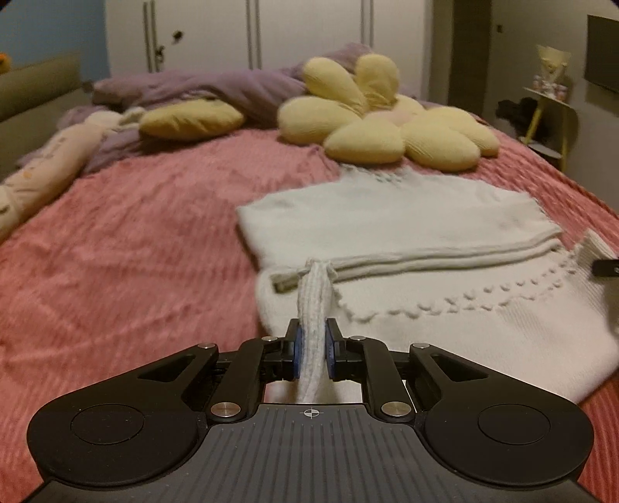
**Question:** what depth is the spot at (372, 316) at
In millimeters, please.
**Answer:** 230 mm.

**Question:** what depth is the spot at (280, 299) at
In millimeters, please.
**Answer:** 237 mm.

**Question:** what depth is the spot at (206, 29) at
In millimeters, please.
**Answer:** 1522 mm.

**Question:** what depth is the spot at (106, 343) at
In millimeters, please.
**Answer:** 218 mm.

**Question:** what depth is the spot at (152, 86) at
In millimeters, please.
**Answer:** 770 mm.

**Question:** what depth is the spot at (321, 209) at
In millimeters, please.
**Answer:** 369 mm.

**Question:** The spot at (410, 117) is how far from the camera (millimeters)?
**Answer:** Depth: 674 mm.

**Question:** What is the direct line distance between the spot at (280, 299) and the spot at (206, 29) (millimeters)?
**Answer:** Just about 2235 mm.

